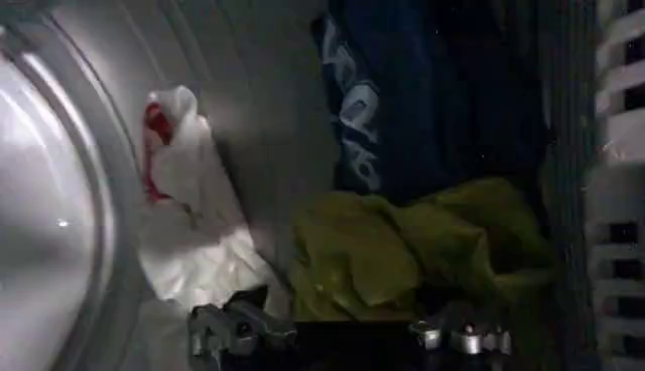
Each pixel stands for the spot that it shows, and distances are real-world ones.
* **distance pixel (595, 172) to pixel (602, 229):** 2.0 centimetres
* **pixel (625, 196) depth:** 10.5 centimetres
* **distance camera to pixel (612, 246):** 11.0 centimetres
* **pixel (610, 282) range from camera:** 11.0 centimetres
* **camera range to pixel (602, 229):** 11.2 centimetres
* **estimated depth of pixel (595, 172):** 11.0 centimetres
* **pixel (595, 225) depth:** 11.4 centimetres
